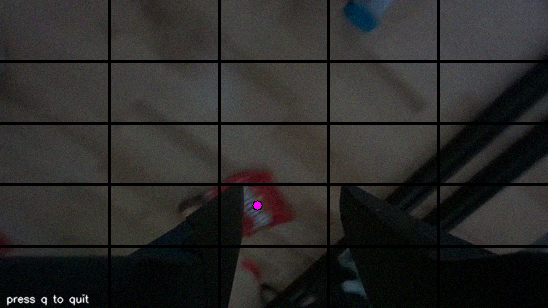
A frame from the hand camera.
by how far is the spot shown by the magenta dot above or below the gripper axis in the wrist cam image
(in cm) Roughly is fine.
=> Move 11 centimeters down.
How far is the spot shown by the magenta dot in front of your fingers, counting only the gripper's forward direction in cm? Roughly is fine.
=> Still 18 centimeters.
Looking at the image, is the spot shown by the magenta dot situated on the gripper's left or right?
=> Pretty sure it's left.
